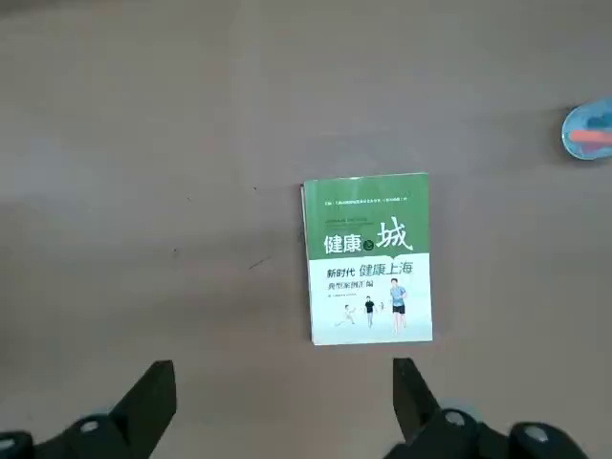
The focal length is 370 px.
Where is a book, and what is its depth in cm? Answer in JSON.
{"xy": [366, 224], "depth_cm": 52.4}
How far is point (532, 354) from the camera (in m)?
0.580
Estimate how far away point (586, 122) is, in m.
0.519
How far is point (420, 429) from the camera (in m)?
0.102
